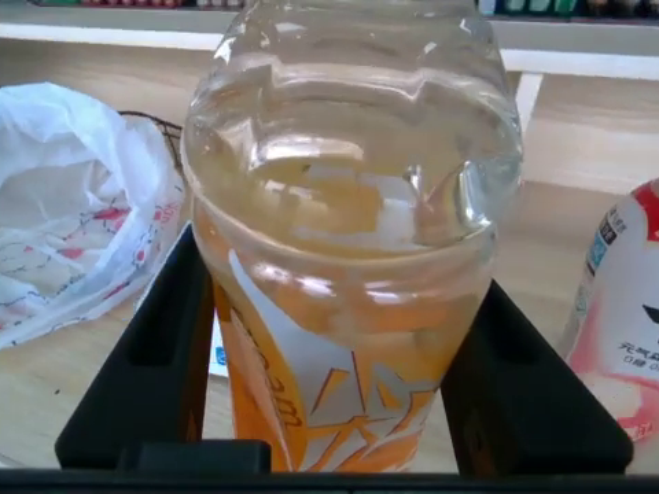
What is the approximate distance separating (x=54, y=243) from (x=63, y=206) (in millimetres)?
73

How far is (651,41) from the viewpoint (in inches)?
17.15

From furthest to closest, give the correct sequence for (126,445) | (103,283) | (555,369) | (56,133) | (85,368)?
(56,133) → (103,283) → (85,368) → (555,369) → (126,445)

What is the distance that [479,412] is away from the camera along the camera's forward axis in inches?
3.29

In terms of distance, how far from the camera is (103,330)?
0.373 meters

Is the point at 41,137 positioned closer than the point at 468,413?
No

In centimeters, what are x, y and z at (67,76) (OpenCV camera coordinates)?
(-43.3, -28.4, 70.2)

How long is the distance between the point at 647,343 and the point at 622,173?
0.403 meters

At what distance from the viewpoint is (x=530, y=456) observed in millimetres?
68

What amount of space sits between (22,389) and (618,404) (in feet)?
1.306

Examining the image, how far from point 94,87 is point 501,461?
808mm

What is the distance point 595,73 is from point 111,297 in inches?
18.29

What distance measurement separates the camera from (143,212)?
1.396 ft

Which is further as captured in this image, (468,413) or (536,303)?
(536,303)

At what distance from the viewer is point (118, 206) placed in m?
0.522

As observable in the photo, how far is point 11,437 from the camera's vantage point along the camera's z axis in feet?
0.977

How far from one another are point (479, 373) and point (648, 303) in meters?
0.170

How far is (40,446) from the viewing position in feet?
0.966

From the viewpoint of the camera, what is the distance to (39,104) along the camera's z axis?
0.477 metres

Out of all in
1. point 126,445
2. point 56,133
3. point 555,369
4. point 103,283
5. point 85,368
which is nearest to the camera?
point 126,445

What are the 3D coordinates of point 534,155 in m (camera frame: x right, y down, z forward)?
(0.248, -0.112, 0.573)

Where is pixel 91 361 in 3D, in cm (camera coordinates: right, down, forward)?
(-19.4, 9.4, 34.8)
